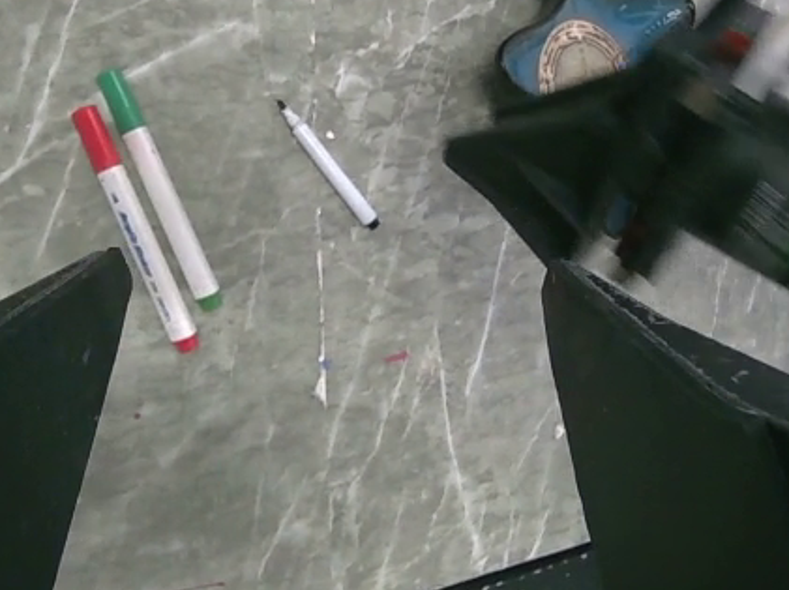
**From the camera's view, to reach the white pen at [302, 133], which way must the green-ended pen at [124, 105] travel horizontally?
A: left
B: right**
B

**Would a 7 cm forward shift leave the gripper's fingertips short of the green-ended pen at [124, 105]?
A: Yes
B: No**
A

